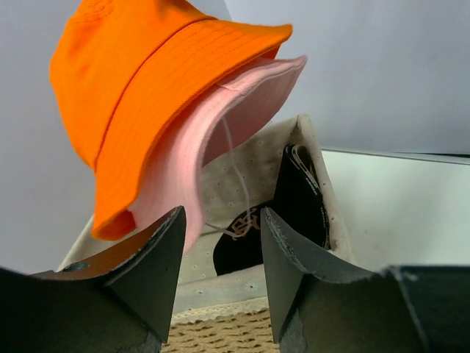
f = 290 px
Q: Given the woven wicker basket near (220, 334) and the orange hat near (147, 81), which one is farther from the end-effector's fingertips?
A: woven wicker basket
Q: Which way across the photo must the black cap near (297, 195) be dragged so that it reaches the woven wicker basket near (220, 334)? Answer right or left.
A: left
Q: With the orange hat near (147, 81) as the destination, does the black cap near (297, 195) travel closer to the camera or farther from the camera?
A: closer
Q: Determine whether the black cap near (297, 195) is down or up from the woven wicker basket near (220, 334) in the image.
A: up
